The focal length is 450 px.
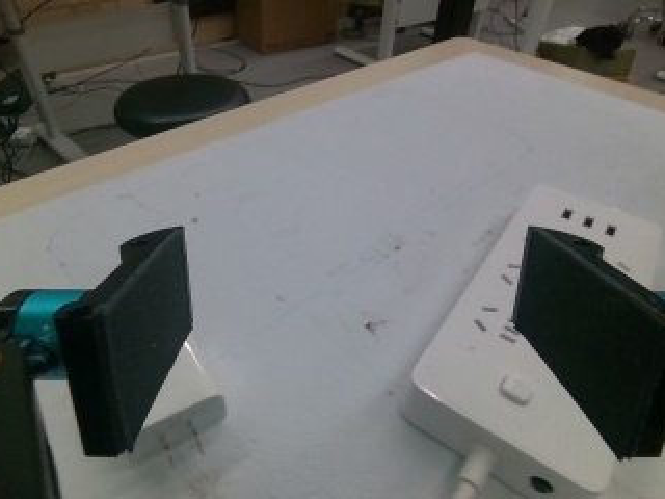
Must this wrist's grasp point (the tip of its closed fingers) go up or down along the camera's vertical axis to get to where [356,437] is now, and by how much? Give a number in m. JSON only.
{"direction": "down", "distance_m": 0.083}

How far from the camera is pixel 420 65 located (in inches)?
23.56

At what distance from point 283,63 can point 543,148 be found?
6.950 ft

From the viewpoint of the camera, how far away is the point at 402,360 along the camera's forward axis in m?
0.251

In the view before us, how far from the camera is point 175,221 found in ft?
1.077

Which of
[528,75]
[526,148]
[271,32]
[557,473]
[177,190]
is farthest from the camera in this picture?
[271,32]

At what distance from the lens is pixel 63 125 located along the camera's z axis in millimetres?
1693

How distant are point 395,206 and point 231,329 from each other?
16.8 centimetres

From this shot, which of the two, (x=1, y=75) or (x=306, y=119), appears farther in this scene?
(x=1, y=75)

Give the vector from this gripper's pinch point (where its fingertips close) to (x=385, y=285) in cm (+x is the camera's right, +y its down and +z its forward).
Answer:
(2.9, 1.6, 18.0)

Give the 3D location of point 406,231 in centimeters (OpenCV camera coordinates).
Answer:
(5.4, -1.3, 33.6)

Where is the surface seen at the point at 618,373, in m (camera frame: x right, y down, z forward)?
(0.048, 0.021, 0.077)

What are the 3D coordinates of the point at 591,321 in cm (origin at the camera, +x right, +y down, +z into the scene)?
(4.7, 1.3, 8.3)

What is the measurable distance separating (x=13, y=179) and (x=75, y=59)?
45.5cm

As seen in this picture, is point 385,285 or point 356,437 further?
point 385,285

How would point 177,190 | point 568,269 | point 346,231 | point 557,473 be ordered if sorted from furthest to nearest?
point 177,190 > point 346,231 > point 557,473 > point 568,269

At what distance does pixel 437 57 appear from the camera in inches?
24.80

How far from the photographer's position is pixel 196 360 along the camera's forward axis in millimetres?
212

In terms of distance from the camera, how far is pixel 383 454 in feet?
0.695

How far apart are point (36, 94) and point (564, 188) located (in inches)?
63.30

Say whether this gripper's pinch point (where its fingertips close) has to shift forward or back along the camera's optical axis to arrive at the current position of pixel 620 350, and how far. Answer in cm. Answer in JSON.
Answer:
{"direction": "back", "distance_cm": 3.8}

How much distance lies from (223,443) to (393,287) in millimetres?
140

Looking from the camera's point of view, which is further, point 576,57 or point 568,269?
point 576,57

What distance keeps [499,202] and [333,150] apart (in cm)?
15.3

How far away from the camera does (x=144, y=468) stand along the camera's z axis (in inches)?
7.80

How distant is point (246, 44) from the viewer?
2.479m

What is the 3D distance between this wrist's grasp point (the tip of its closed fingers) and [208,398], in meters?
0.119
